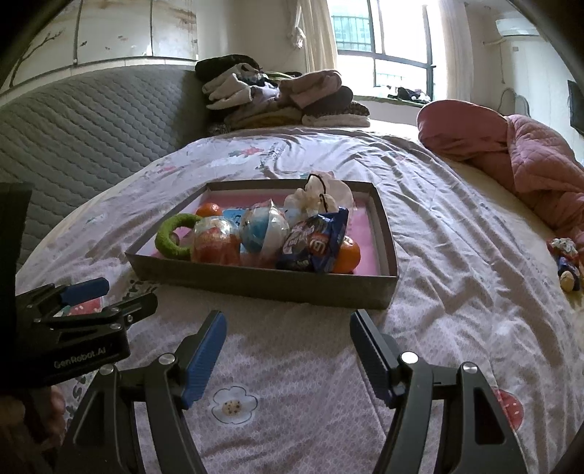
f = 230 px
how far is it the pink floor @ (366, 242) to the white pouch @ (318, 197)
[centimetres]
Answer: 7.9 centimetres.
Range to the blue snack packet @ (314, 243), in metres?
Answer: 0.177 metres.
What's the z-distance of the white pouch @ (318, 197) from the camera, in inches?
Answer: 10.3 inches.
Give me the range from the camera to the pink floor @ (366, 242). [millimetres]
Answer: 251 millimetres.
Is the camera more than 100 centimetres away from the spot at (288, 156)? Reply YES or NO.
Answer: NO.
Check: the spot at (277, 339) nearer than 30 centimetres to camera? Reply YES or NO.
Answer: YES.
